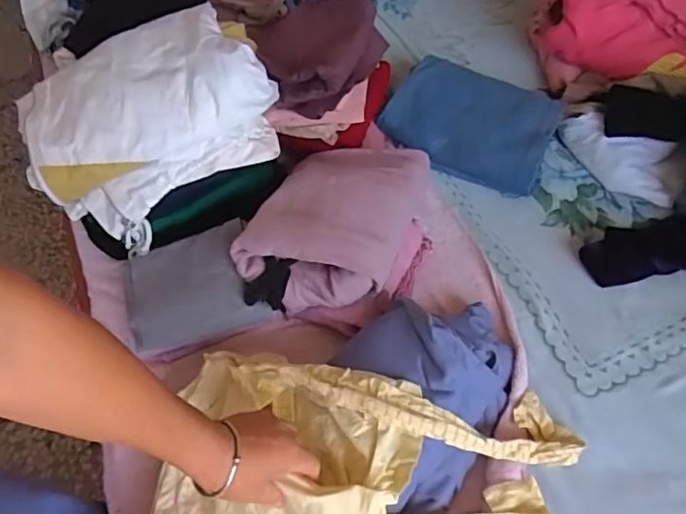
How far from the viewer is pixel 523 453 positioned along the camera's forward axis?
62.1cm

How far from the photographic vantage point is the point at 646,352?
72.9 centimetres

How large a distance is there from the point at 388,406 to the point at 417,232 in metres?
0.31

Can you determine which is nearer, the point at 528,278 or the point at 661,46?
the point at 528,278

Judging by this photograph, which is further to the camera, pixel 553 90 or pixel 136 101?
pixel 553 90

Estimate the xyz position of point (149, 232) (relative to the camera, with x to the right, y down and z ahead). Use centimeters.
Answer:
(-27.9, -3.6, 79.0)

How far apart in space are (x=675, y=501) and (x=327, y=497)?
400mm

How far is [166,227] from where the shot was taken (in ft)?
2.66

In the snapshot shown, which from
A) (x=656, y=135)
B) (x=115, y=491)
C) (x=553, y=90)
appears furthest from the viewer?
(x=553, y=90)

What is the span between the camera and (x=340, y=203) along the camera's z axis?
736mm

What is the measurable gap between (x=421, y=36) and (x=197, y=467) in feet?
3.29

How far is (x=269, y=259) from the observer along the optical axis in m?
0.72

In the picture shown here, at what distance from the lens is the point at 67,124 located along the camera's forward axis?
74.9cm

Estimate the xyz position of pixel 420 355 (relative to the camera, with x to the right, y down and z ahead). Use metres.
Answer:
(0.086, 0.110, 0.634)

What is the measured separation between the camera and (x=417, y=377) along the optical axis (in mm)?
619

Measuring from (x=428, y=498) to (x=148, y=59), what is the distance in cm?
66.6

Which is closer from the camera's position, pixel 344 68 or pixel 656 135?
pixel 344 68

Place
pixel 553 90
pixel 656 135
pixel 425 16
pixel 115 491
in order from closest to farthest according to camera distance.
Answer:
pixel 115 491 < pixel 656 135 < pixel 553 90 < pixel 425 16

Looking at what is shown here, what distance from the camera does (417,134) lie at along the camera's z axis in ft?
2.95

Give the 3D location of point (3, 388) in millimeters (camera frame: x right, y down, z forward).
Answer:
(-190, 73, 309)

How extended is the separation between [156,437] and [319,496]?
0.18 meters

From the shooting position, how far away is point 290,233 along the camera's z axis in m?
0.69

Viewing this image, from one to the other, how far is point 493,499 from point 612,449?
16.5 cm
